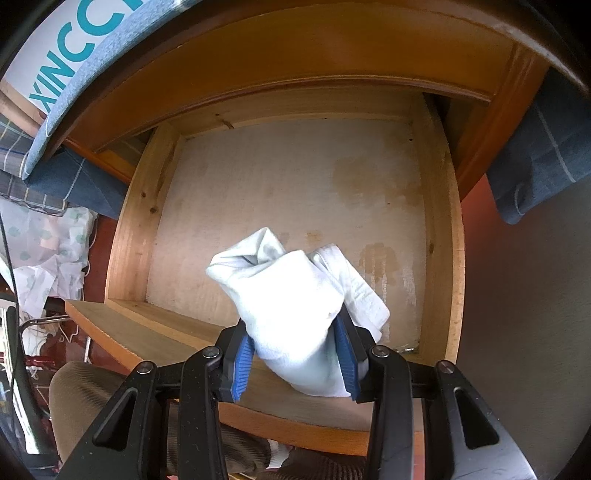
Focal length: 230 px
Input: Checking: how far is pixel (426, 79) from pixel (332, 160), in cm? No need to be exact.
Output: around 16 cm
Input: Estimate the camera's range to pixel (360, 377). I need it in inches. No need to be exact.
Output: around 3 in
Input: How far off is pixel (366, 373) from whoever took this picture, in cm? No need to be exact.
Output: around 7 cm
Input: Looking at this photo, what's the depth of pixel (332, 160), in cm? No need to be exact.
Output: around 25 cm
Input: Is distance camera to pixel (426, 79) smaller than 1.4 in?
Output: nope
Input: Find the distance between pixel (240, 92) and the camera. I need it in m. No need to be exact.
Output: around 0.11 m
